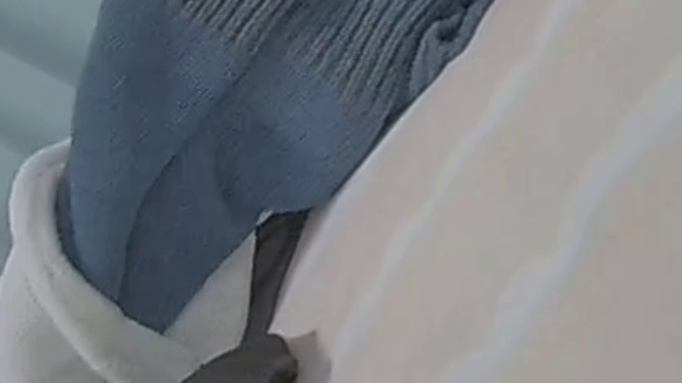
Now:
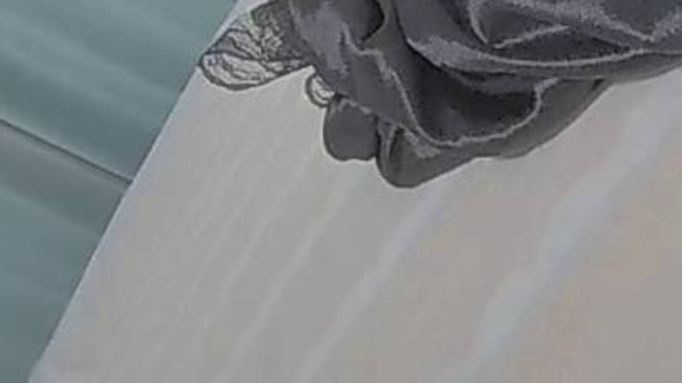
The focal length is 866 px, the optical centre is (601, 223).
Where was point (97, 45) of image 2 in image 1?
[1, 243]
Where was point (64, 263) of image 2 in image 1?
out of view
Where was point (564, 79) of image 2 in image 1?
out of view
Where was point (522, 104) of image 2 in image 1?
out of view
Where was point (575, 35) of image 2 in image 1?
out of view
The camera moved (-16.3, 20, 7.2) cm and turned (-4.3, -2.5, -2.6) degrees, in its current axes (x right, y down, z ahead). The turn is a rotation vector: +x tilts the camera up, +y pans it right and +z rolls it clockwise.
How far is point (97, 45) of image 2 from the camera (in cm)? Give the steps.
In image 1: (1, 243)
Lens distortion: too large to triangulate
Depth by eye ≈ 143.4 cm
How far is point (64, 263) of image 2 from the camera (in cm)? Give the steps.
In image 1: out of view, so can't triangulate
Depth by eye ≈ 163.1 cm
